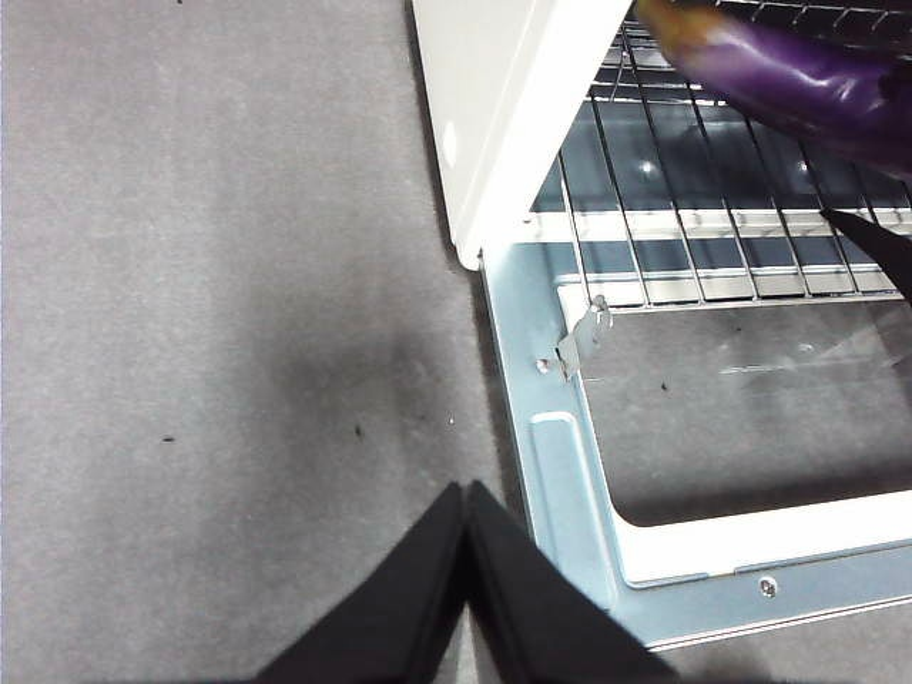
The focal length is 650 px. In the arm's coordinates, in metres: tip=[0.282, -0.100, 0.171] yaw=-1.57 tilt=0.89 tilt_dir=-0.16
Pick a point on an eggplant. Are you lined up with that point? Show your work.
Eggplant: at (798, 79)
Spot straight below the gripper: (399, 607)
Gap right in the image: about 0.125 m
Gap up in the image: about 0.163 m
Image right, in the arm's axes = (cos(yaw), sin(yaw)) = (cos(-1.57), sin(-1.57)) = (0.001, -1.000)
Image up, in the arm's axes = (-sin(yaw), cos(yaw)) = (1.000, 0.001)
Move = gap right * image right + gap up * image up = 0.125 * (0.001, -1.000) + 0.163 * (1.000, 0.001) = (0.163, -0.125) m
New position = tip + move = (0.282, -0.100) + (0.163, -0.125) = (0.445, -0.225) m
Length of the move = sqrt(0.163^2 + (-0.125)^2) = 0.205 m
Lined up (within 0.02 m)? 0.205 >= 0.02, so no
